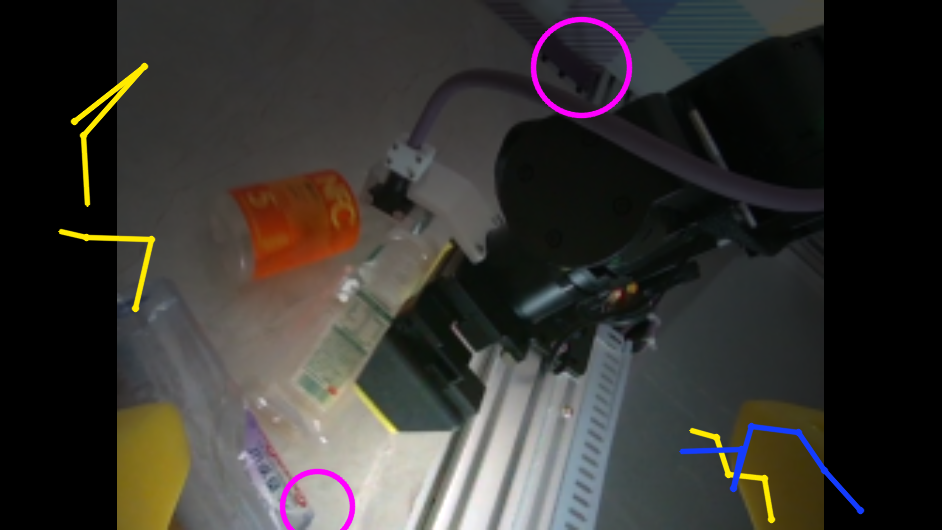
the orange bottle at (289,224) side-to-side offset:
Left 98 mm.
